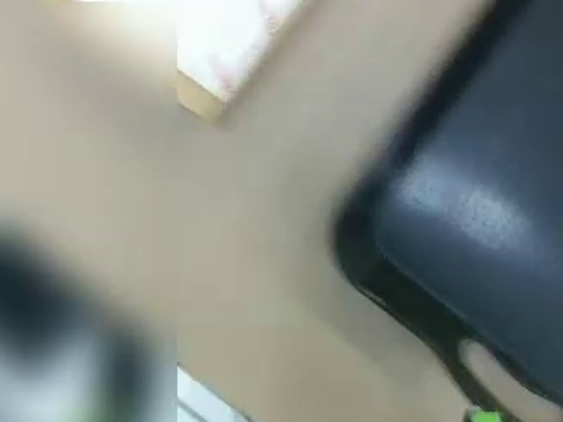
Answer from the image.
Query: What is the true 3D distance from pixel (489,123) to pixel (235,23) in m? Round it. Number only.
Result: 0.15
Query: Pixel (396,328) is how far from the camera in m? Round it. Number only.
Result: 0.34
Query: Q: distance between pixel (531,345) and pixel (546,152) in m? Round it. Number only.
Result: 0.11
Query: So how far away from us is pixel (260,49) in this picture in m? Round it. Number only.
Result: 0.34
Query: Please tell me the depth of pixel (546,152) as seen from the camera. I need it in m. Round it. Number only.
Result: 0.33
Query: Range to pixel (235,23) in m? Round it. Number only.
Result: 0.34
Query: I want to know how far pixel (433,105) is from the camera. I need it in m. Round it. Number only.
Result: 0.32
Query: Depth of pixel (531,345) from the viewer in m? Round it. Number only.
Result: 0.33
